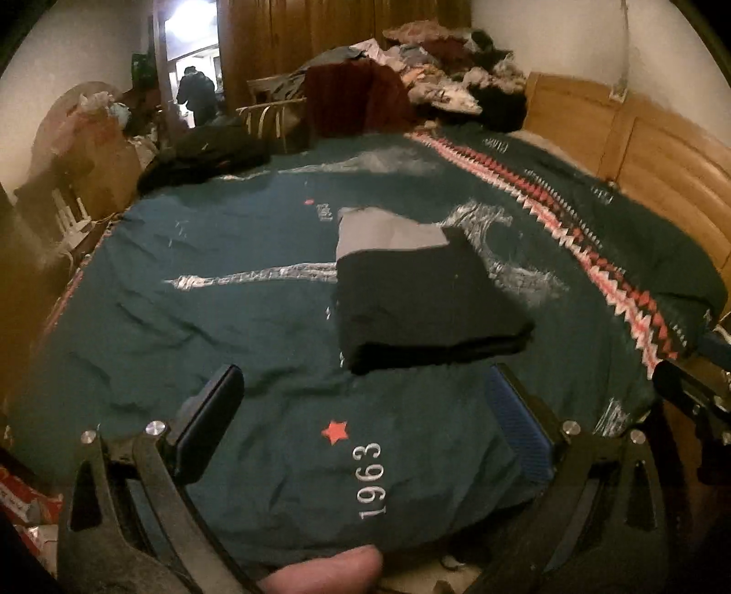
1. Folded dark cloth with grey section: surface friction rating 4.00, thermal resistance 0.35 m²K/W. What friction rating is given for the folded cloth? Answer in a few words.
4.00
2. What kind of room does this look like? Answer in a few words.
A cluttered bedroom
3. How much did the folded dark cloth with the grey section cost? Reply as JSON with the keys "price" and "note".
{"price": null, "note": "The price can't be told from the photo."}
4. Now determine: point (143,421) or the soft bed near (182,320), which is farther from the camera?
Looks like the soft bed near (182,320).
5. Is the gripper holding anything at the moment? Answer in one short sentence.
No, the gripper's jaws are open and empty.
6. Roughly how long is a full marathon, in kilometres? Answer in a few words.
About 42.2 kilometres
